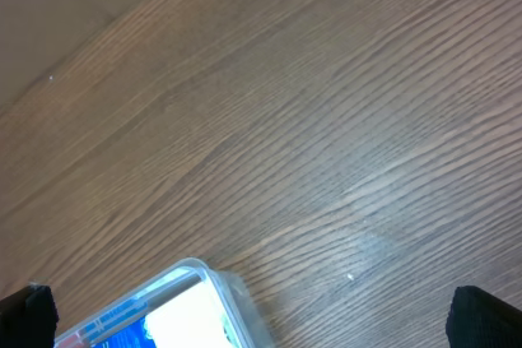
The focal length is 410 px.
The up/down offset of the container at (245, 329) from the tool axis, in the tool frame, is 23 cm down.
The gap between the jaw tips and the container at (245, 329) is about 31 cm.
